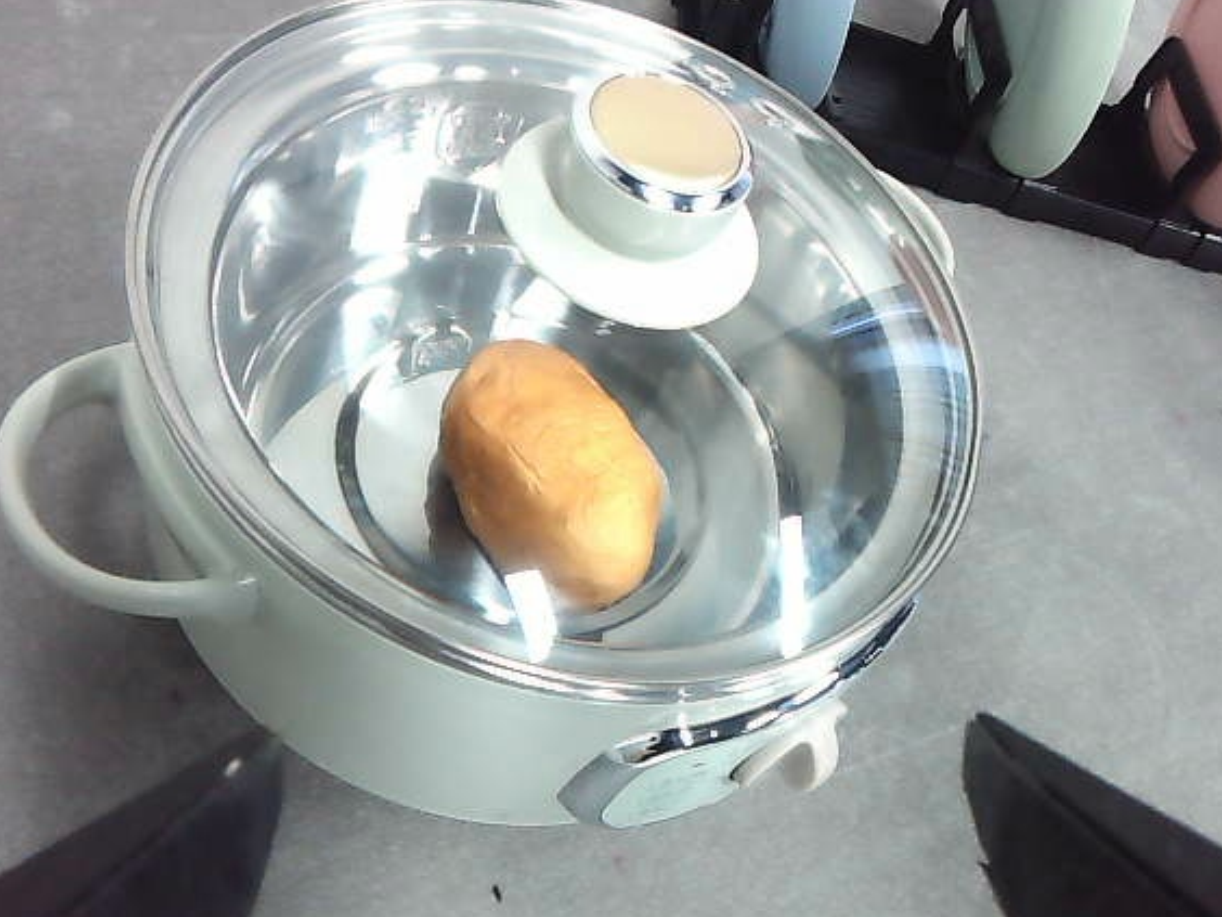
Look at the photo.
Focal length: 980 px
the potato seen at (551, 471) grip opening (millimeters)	66
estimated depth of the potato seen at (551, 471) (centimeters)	29.3
